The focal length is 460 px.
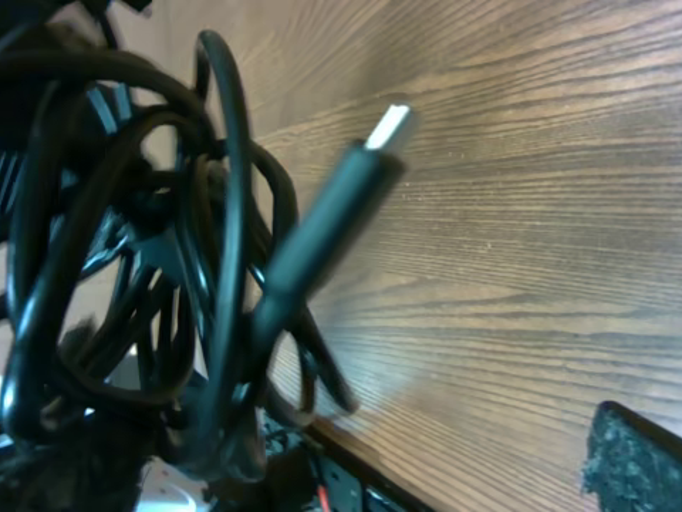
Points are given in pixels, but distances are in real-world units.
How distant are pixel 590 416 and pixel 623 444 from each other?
8.73 inches

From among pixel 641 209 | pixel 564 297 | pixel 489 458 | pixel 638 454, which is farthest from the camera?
pixel 489 458

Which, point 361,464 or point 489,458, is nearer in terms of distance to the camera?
point 489,458

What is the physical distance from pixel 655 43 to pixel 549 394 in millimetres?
213

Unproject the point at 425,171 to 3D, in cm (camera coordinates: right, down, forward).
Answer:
(6.9, -6.8, 36.9)

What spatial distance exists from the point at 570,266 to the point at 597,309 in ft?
0.097

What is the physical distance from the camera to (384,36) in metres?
0.398

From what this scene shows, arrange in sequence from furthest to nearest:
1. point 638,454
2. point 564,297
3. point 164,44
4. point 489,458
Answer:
point 164,44, point 489,458, point 564,297, point 638,454

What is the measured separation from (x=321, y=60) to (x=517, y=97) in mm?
257

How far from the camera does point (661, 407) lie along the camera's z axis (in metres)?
0.233

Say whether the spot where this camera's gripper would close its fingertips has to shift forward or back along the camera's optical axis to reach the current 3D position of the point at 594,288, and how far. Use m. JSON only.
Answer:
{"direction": "forward", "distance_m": 0.165}

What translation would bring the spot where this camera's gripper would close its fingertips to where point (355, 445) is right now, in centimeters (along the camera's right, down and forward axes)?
(1.0, 16.8, 39.7)

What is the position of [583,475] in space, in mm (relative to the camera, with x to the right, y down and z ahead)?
(151, 136, 274)

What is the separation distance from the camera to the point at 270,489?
482mm

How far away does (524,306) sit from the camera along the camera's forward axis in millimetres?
301

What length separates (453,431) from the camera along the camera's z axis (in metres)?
0.368

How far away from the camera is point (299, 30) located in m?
0.519

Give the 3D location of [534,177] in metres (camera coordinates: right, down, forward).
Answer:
(0.125, -0.051, 0.287)

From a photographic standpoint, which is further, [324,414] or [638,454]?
[324,414]

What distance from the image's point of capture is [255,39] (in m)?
0.618

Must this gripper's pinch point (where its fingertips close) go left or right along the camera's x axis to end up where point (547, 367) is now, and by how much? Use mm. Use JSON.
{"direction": "right", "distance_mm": 128}

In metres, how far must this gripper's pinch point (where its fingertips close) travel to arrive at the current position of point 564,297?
0.224

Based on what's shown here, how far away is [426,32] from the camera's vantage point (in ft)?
1.164

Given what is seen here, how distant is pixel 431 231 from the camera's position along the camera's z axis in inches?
14.58

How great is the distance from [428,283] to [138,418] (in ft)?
1.004

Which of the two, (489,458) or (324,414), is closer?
(489,458)

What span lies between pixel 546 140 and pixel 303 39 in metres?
0.334
